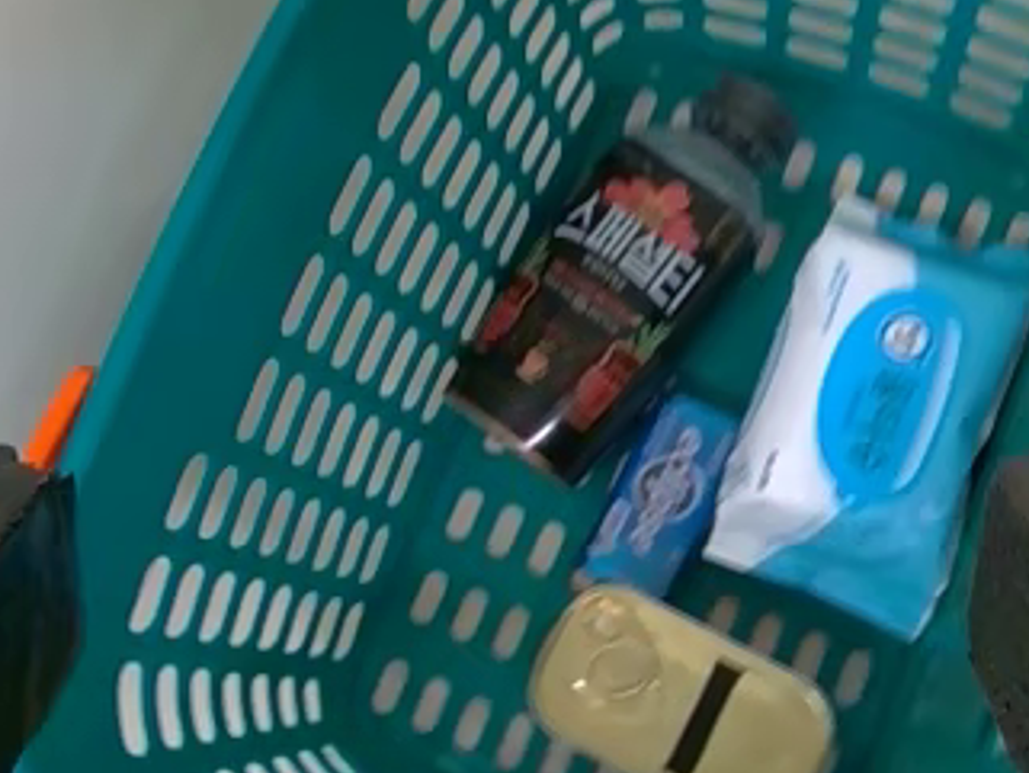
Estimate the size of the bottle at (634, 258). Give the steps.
Real size ≈ 16.4 cm
Opposite edges: (506, 440), (759, 84)
Size in pixels = √((759 − 506)² + (440 − 84)²) = 437 px
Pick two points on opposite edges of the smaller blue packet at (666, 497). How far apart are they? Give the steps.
Real size ≈ 3.7 cm
Opposite edges: (618, 478), (710, 516)
Size in pixels = √((710 − 618)² + (516 − 478)²) = 100 px
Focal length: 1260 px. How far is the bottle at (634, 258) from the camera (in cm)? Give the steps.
Distance from the camera = focal length × real size ÷ size in pixels = 1260 × 16.4 ÷ 437 = 47.3 cm
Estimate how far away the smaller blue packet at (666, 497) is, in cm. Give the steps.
Distance from the camera = focal length × real size ÷ size in pixels = 1260 × 3.7 ÷ 100 = 46.6 cm
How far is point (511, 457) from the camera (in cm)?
49.9
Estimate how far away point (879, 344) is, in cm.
44.4
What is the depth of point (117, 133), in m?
0.46
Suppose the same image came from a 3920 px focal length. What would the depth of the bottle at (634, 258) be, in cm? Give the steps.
Distance from the camera = focal length × real size ÷ size in pixels = 3920 × 16.4 ÷ 437 = 147.1 cm
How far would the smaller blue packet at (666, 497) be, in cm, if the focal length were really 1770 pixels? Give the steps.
Distance from the camera = focal length × real size ÷ size in pixels = 1770 × 3.7 ÷ 100 = 65.5 cm
